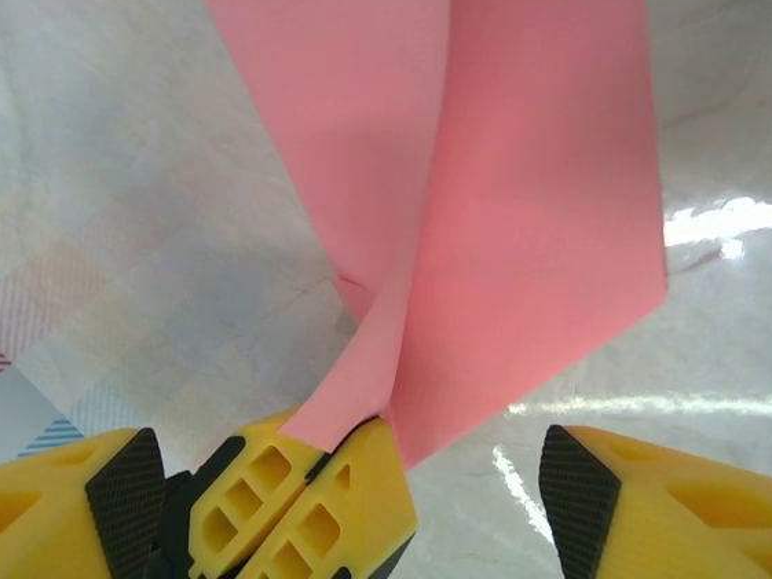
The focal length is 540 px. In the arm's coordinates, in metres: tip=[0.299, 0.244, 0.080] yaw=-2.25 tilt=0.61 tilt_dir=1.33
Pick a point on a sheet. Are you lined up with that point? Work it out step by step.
Sheet: pixel (513, 167)
Spot straight below the gripper: (494, 236)
Gap right in the image ≈ 0.001 m
Gap up in the image ≈ 0.021 m
Image right, in the arm's axes = (cos(yaw), sin(yaw)) = (cos(-2.25), sin(-2.25)) = (-0.628, -0.778)
Image up, in the arm's axes = (-sin(yaw), cos(yaw)) = (0.778, -0.628)
Move = gap right × image right + gap up × image up = 0.001 × (-0.628, -0.778) + 0.021 × (0.778, -0.628) = (0.016, -0.014) m
Goal = tip + move = (0.299, 0.244) + (0.016, -0.014) = (0.315, 0.230) m
Length of the move = √(0.016² + (-0.014)²) = 0.021 m
Lined up (within 0.02 m)? 0.021 ≥ 0.02, so no
